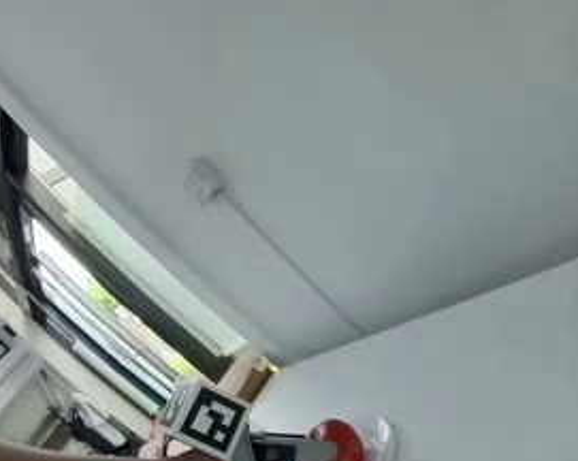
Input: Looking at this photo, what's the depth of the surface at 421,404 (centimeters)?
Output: Estimated at 34.5 cm.
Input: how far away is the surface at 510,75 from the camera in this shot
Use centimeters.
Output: Estimated at 40.0 cm.
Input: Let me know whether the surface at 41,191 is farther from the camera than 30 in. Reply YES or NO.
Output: YES
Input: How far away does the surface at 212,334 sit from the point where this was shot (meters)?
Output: 1.693 m from the camera.
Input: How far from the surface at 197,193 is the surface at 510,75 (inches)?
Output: It comes to 25.1 in.
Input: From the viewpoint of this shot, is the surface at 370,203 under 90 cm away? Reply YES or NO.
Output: YES
